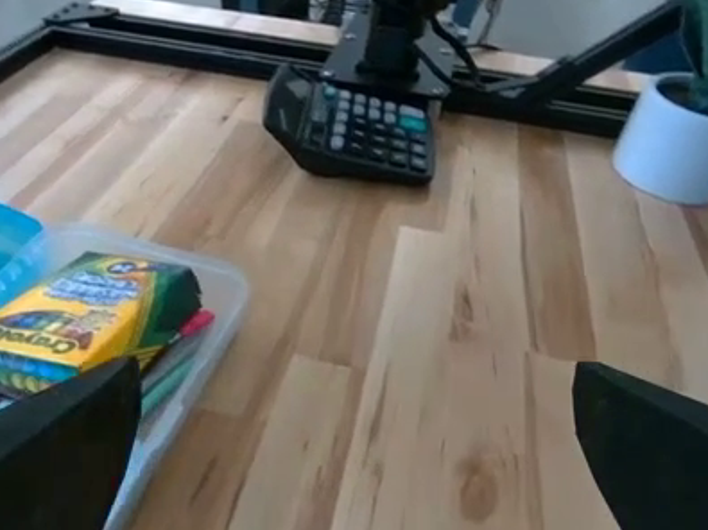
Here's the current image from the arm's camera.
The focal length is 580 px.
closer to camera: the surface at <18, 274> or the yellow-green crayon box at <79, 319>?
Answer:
yellow-green crayon box at <79, 319>
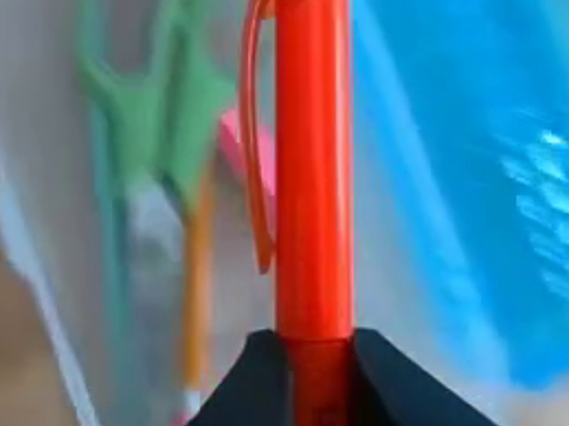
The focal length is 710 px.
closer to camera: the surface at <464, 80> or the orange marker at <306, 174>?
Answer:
orange marker at <306, 174>
